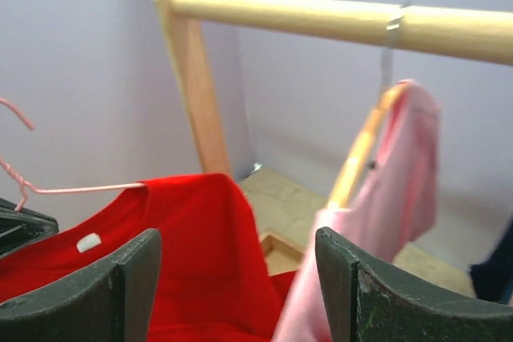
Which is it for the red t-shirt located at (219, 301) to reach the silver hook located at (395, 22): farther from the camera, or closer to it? Closer.
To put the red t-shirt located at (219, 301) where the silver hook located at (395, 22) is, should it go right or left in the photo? Right.
